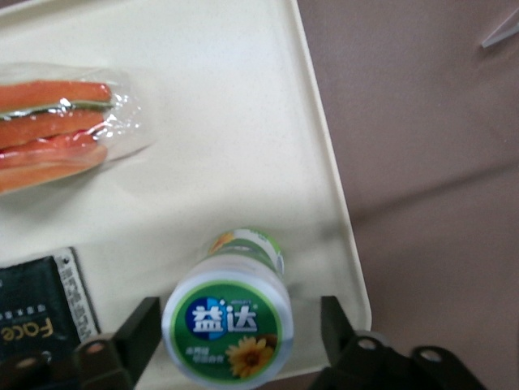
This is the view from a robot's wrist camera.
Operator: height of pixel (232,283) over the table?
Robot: 0.086 m
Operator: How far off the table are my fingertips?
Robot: 0.056 m
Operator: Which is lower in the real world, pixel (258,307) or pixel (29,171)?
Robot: Pixel (29,171)
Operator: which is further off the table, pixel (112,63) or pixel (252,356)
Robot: Pixel (252,356)
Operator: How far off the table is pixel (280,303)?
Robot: 0.085 m
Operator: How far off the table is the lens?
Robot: 0.203 m
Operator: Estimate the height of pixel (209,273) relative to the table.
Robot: 0.085 m
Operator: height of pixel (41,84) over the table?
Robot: 0.047 m
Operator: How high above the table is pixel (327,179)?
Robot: 0.000 m
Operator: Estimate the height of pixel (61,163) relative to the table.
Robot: 0.038 m
